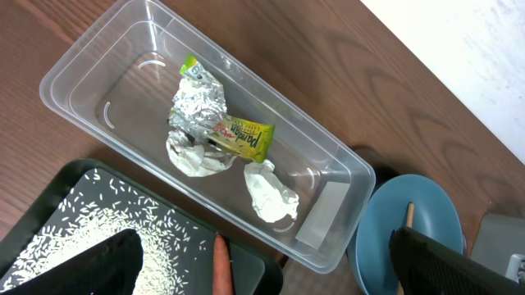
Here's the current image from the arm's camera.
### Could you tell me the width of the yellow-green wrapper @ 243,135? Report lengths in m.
0.069

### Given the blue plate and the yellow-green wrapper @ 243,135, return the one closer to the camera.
yellow-green wrapper

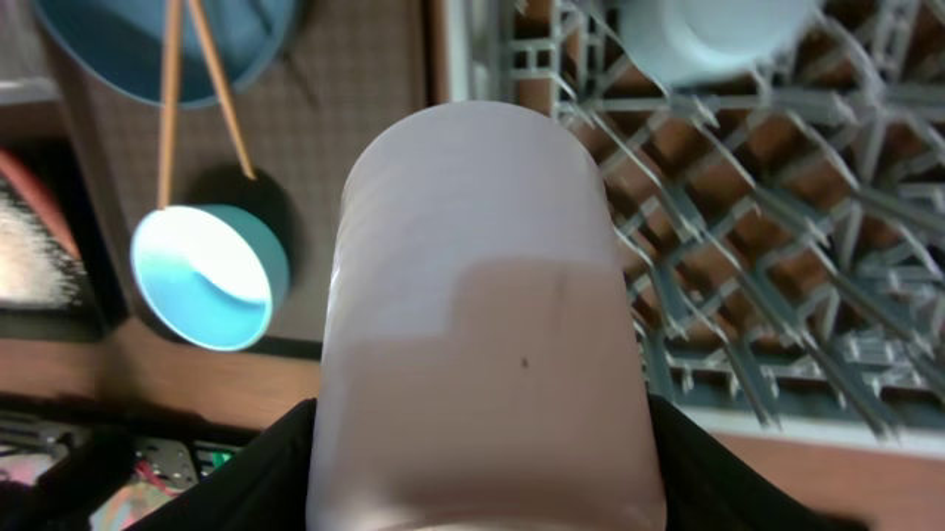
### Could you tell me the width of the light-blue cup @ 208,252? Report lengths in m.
0.122

